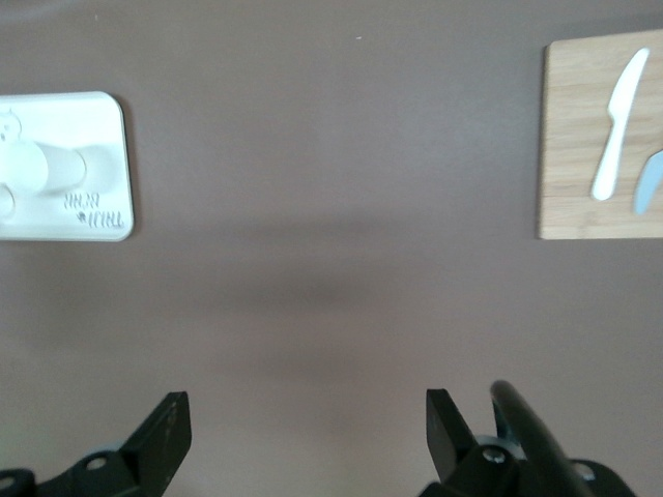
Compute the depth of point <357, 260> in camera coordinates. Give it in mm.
roughly 571 mm
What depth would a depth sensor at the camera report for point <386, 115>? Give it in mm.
roughly 527 mm
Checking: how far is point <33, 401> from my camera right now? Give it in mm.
roughly 728 mm
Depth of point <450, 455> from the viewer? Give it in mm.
roughly 117 mm
